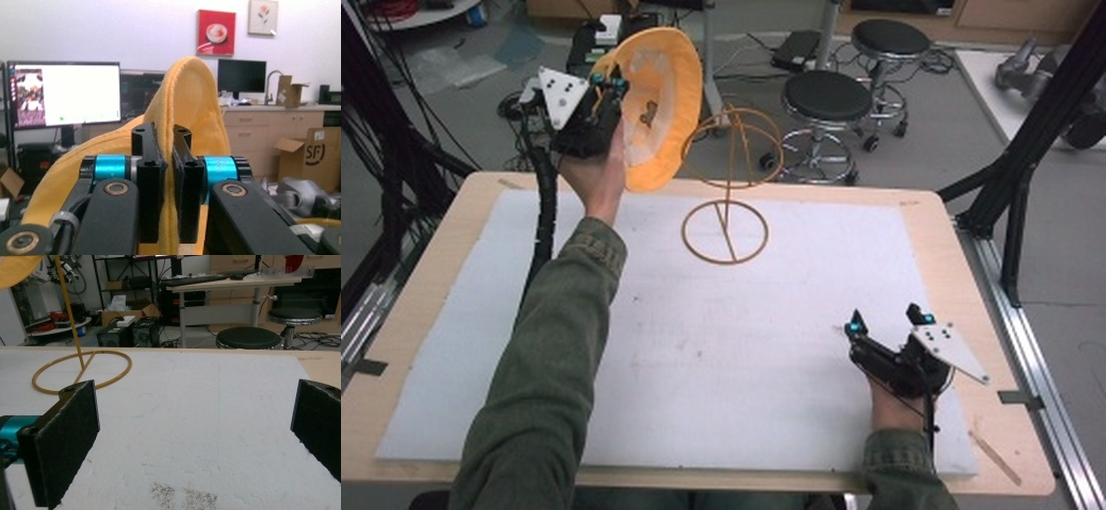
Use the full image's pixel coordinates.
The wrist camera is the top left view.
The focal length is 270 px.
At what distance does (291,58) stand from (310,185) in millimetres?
2063

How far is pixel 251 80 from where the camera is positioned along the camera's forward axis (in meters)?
3.375

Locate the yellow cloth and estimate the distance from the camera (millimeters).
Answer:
[169, 192], 90 millimeters

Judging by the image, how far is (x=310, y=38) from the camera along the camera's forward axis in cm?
381.7

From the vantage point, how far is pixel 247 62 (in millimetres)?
3344

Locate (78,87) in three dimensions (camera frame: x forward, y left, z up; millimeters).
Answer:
(1488, 517, 226)

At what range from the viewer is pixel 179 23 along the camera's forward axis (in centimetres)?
318.0

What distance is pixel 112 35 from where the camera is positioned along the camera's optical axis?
2905 millimetres

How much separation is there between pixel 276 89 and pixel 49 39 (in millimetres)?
2705

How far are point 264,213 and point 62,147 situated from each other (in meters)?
1.606

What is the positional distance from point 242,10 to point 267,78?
876mm

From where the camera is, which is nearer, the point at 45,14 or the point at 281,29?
the point at 45,14

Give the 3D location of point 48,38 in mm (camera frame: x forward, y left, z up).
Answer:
(2666, 1245, 913)

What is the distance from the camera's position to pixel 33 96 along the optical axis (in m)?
1.372

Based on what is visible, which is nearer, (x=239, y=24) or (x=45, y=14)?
(x=45, y=14)

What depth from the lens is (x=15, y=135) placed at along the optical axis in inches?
101.04

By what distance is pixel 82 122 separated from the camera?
1.515 metres

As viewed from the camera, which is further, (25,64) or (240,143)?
(240,143)
